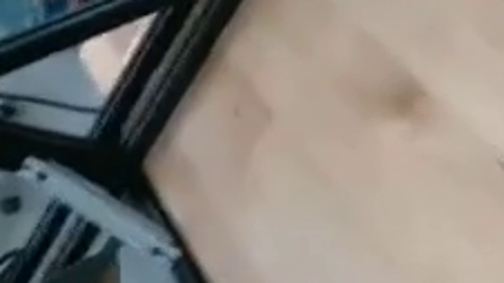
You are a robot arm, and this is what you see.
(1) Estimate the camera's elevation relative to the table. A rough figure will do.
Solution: roughly 39cm
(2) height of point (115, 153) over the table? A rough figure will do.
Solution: roughly 2cm
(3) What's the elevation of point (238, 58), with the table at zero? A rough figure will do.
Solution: roughly 0cm
